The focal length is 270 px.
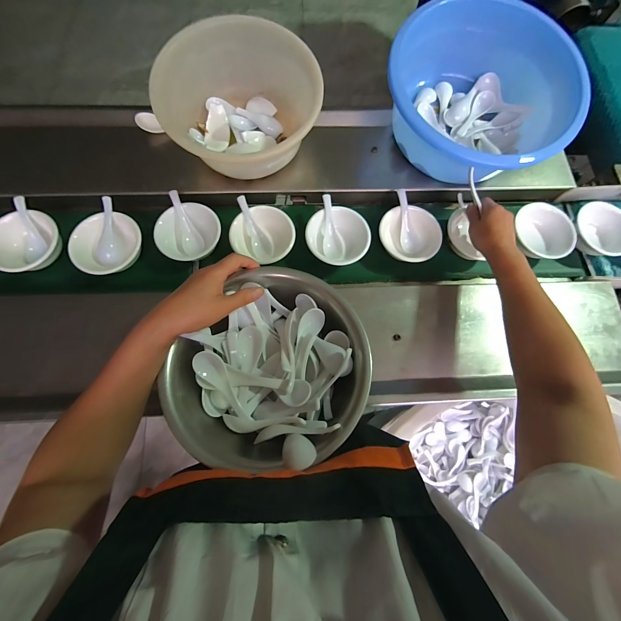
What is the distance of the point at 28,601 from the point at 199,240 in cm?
45.5

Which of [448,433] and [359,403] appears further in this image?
[448,433]

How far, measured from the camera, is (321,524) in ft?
0.723

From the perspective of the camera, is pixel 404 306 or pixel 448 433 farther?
pixel 448 433

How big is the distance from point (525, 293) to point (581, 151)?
0.730 m

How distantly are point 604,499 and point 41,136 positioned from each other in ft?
3.270

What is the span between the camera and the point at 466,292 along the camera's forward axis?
474 mm

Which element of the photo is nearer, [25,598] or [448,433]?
[25,598]

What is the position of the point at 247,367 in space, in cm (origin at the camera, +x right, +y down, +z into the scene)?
(-8.8, 7.9, 37.8)

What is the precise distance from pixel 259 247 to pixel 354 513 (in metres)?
0.417

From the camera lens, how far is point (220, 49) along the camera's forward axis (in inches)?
18.38

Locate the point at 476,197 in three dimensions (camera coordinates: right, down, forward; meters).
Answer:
(0.279, -0.190, 0.460)

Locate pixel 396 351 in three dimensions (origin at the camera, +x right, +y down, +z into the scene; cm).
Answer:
(14.3, 6.8, 45.1)

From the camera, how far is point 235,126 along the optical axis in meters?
0.506

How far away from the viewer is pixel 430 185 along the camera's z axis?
550 millimetres

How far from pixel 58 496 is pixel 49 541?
63 millimetres

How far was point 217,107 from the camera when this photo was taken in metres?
0.515

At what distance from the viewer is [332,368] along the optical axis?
361 mm

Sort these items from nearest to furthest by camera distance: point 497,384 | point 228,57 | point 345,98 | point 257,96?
1. point 497,384
2. point 228,57
3. point 257,96
4. point 345,98

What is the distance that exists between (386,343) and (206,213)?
0.387m

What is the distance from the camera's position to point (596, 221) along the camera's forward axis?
21.26 inches

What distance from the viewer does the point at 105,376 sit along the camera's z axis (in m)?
0.279

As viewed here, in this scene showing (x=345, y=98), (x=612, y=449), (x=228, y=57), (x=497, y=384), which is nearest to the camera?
(x=612, y=449)
